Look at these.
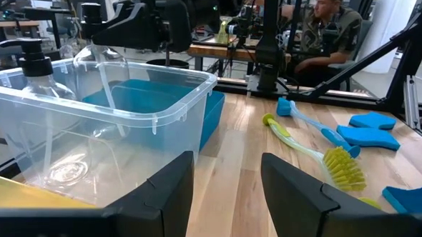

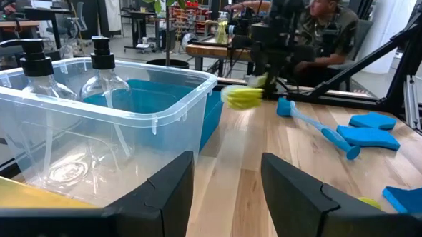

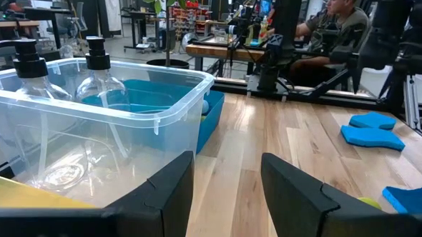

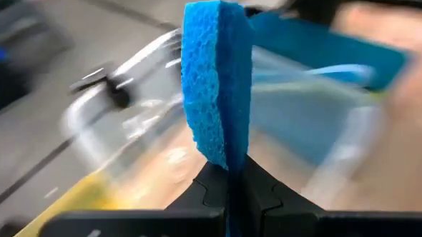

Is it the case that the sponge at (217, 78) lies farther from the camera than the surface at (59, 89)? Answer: Nope
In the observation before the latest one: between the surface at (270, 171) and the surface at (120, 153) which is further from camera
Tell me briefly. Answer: It would be the surface at (120, 153).
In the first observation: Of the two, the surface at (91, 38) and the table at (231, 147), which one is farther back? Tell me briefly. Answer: The table at (231, 147) is deeper.
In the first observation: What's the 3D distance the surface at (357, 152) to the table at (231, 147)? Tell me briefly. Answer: It's about 24.3 cm.
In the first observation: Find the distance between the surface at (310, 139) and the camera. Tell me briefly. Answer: Roughly 49.4 cm from the viewpoint.
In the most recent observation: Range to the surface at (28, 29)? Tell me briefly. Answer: Its depth is about 242.3 cm.
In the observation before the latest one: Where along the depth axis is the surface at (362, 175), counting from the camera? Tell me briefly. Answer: The camera is 38.3 cm from the surface at (362, 175).
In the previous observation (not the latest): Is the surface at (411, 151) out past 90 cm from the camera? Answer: Nope
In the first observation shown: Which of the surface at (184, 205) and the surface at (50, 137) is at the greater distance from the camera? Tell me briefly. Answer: The more distant is the surface at (50, 137).
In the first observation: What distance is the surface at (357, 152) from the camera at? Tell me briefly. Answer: 43.5 cm.
